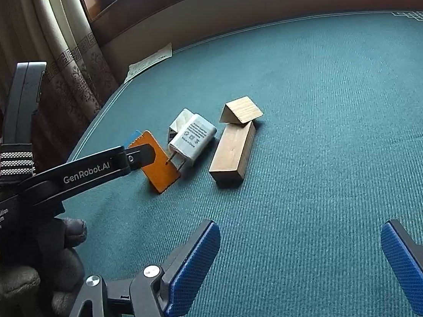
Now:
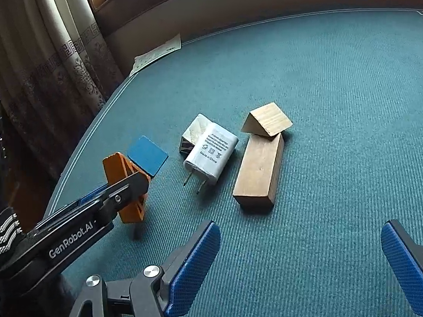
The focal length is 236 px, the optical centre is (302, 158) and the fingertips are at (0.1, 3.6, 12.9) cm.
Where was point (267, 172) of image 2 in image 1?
[238, 151]
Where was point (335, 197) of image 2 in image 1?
[296, 170]
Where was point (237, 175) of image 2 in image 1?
[214, 156]
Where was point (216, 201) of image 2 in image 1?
[195, 180]
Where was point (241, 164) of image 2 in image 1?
[217, 147]
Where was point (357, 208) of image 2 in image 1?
[313, 179]
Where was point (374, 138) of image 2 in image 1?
[334, 122]
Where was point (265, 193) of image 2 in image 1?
[234, 168]
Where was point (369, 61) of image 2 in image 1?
[338, 60]
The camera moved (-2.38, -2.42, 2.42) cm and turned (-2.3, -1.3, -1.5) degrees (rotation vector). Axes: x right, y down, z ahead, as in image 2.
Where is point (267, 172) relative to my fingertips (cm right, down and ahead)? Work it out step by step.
Same point in image 1: (238, 151)
Lens distortion: small
With the camera's turn undone = (238, 151) rotated by (2.3, 1.3, 1.5) degrees = (244, 140)
Parallax in y = 140 - 172 = -32 px
Pixels from centre = 140 - 158 = -18 px
Depth = (focal length * move down - pixels from centre * move ahead) / parallax = (236 * (-2.42) - (-18) * 2.42) / (-32) = (-571.12 - (-43.56)) / (-32) = -527.56 / (-32) = 16.5 cm
Right of the camera = (x - centre x) * depth / focal length = (267 - 302) * 16.5 / 236 = -2.4 cm
Down from the camera = (y - centre y) * depth / focal length = (172 - 158) * 16.5 / 236 = 1.0 cm
Offset = (right, down, depth) - fingertips = (-2.4, 1.0, 16.5) - (0.1, 3.6, 12.9) = (-2.5, -2.6, 3.6) cm
Would the fingertips close on that exact spot? no
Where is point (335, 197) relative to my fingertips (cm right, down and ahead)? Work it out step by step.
Same point in image 1: (296, 170)
Lens distortion: small
With the camera's turn undone = (296, 170) rotated by (2.3, 1.3, 1.5) degrees = (301, 160)
Parallax in y = 160 - 197 = -37 px
Pixels from centre = 160 - 158 = 2 px
Depth = (focal length * move down - pixels from centre * move ahead) / parallax = (236 * (-2.42) - 2 * 2.42) / (-37) = (-571.12 - 4.84) / (-37) = -575.96 / (-37) = 15.6 cm
Right of the camera = (x - centre x) * depth / focal length = (335 - 302) * 15.6 / 236 = 2.2 cm
Down from the camera = (y - centre y) * depth / focal length = (197 - 158) * 15.6 / 236 = 2.6 cm
Offset = (right, down, depth) - fingertips = (2.2, 2.6, 15.6) - (0.1, 3.6, 12.9) = (2.1, -1.0, 2.7) cm
Would the fingertips close on that exact spot? no
